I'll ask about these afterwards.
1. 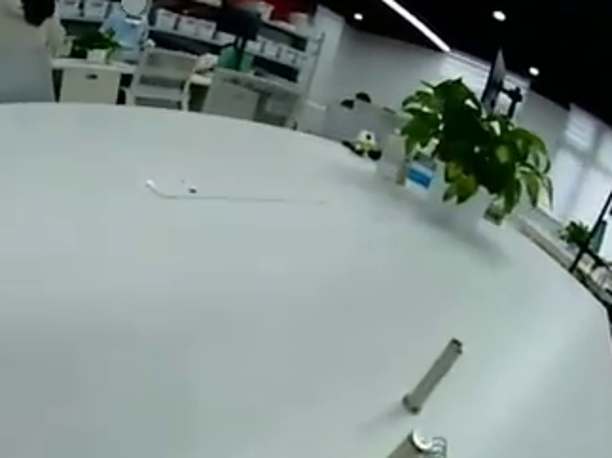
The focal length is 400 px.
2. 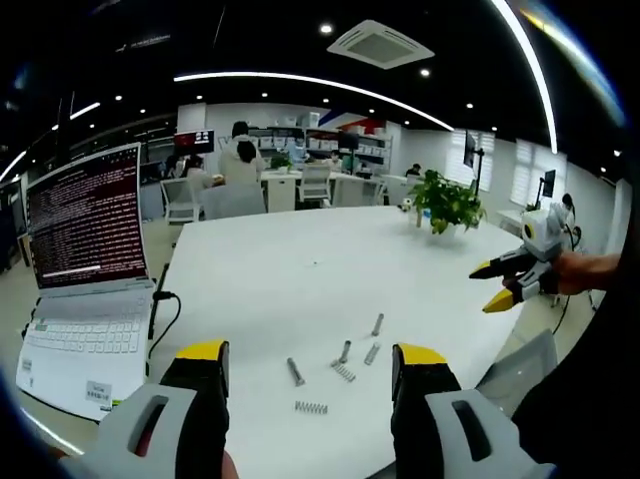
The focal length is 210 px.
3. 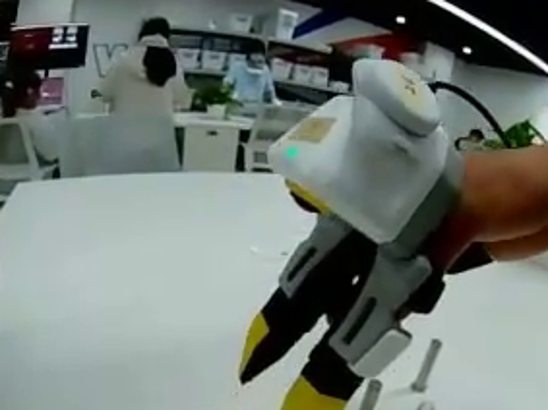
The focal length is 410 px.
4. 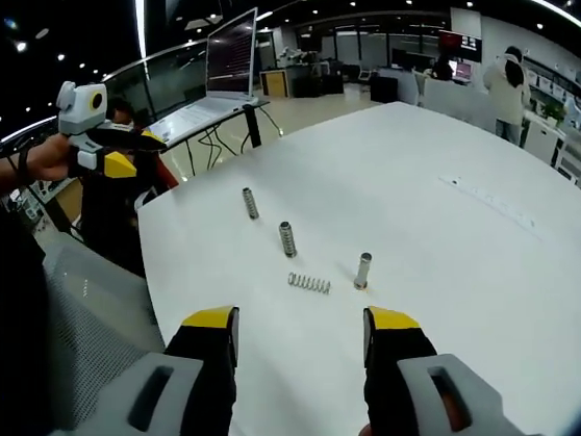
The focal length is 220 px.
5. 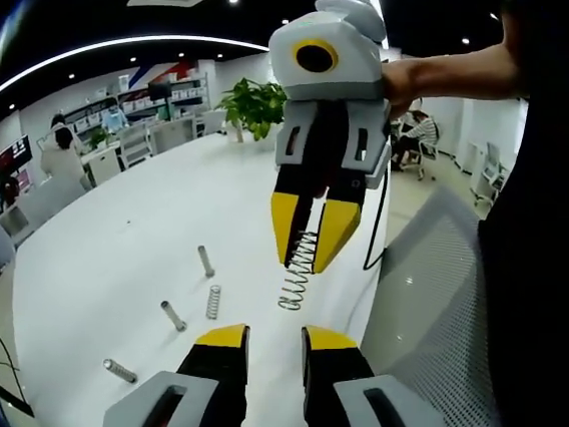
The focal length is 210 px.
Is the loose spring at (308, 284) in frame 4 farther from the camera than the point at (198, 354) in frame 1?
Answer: Yes
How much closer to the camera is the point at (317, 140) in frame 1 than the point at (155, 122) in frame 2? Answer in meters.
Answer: 2.5m
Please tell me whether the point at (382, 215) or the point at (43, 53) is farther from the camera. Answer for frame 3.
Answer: The point at (43, 53)
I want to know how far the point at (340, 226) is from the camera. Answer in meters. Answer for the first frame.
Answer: About 0.6m
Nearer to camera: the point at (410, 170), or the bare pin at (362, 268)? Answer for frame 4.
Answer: The bare pin at (362, 268)
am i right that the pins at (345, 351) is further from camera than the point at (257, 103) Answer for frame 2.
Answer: No
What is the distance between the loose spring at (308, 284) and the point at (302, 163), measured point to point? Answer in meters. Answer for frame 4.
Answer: About 0.3m
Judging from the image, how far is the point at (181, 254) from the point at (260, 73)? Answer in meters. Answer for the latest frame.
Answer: About 6.8m
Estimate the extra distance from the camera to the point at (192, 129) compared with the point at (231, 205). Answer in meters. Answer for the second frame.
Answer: About 3.1m
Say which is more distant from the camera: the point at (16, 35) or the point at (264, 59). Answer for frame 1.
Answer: The point at (264, 59)
